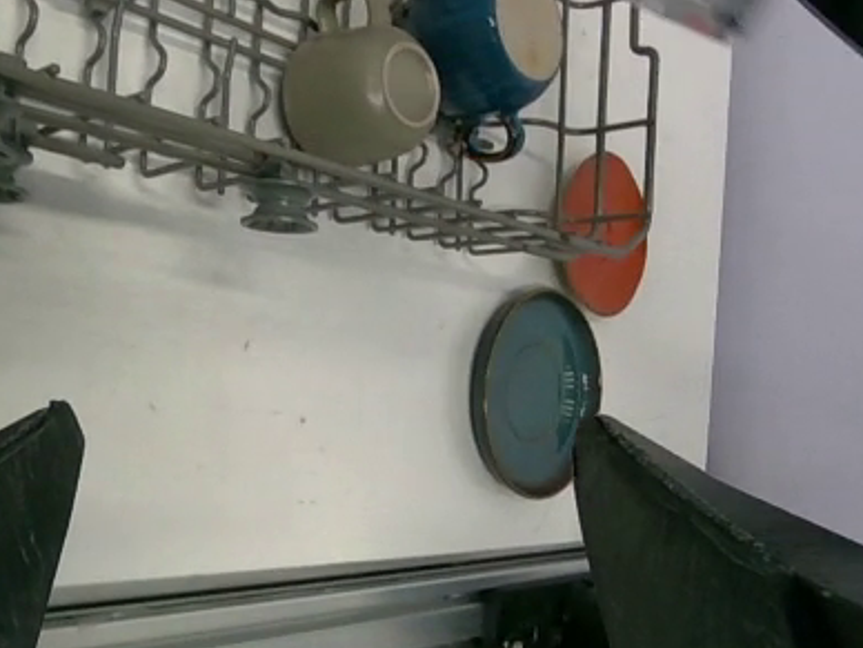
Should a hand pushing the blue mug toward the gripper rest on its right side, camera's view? yes
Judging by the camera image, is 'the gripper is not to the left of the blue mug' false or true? false
